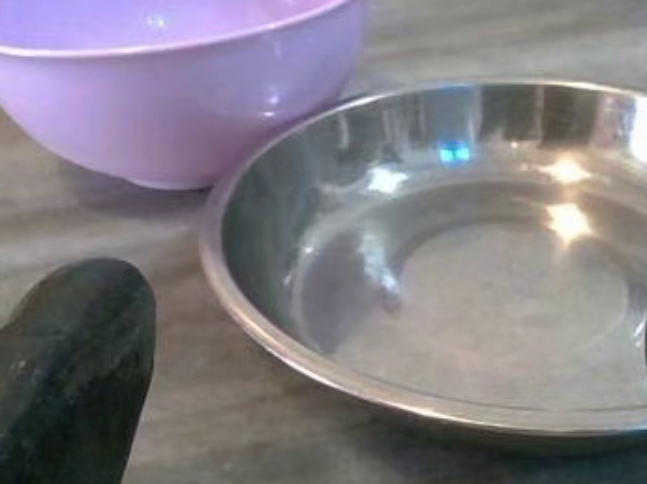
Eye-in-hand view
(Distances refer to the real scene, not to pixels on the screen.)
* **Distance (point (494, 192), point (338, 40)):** 0.064m
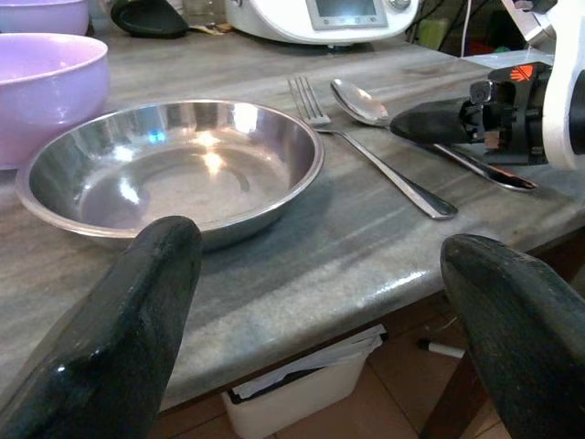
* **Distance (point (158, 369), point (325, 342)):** 0.098m
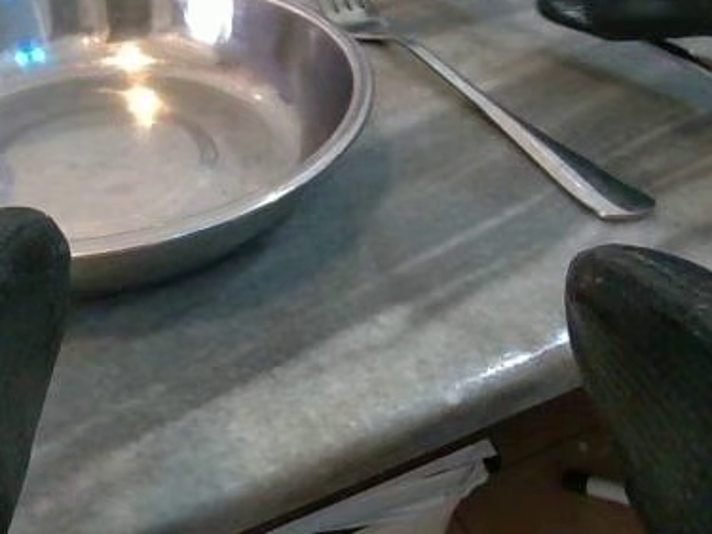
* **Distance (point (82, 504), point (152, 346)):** 0.039m
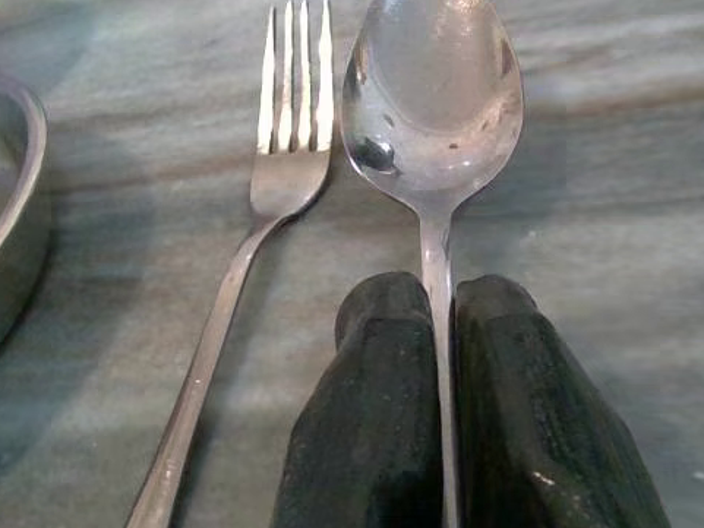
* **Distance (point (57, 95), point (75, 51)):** 0.029m
